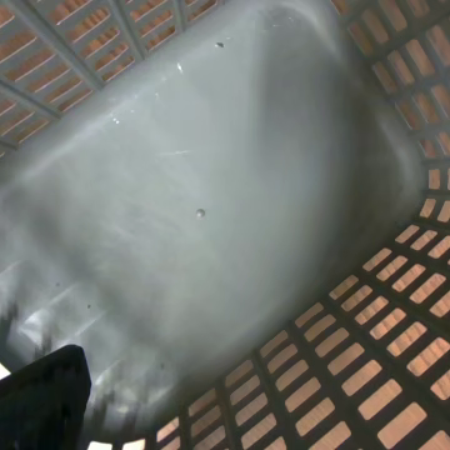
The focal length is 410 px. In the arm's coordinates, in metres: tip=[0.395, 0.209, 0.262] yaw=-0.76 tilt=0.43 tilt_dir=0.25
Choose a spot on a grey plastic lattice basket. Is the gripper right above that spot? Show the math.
Grey plastic lattice basket: pixel (290, 138)
Where the gripper would land: (206, 240)
Error right in the picture ≈ 0.069 m
Error up in the picture ≈ 0.084 m
Picture right, in the arm's axes = (cos(yaw), sin(yaw)) = (cos(-0.76), sin(-0.76)) = (0.725, -0.689)
Picture up, in the arm's axes = (-sin(yaw), cos(yaw)) = (0.689, 0.725)
Move = error right · picture right + error up · picture up = 0.069 · (0.725, -0.689) + 0.084 · (0.689, 0.725) = (0.108, 0.013) m
Goal = tip + move = (0.395, 0.209) + (0.108, 0.013) = (0.503, 0.222) m
Length of the move = √(0.108² + 0.013²) = 0.109 m
Lined up (within 0.02 m)? 0.109 ≥ 0.02, so no
